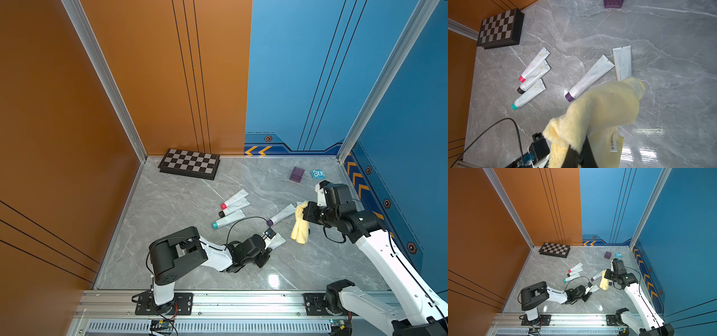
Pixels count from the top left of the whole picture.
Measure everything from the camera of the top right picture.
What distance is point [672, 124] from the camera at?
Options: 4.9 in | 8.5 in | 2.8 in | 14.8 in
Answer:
8.5 in
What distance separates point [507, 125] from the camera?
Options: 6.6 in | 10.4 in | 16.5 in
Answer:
16.5 in
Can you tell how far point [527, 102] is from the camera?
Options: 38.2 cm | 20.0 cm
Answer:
38.2 cm
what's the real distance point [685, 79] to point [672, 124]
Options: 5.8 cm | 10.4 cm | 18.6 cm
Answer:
10.4 cm
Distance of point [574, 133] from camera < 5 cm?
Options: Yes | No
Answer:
No
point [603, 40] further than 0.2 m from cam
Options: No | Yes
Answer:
Yes
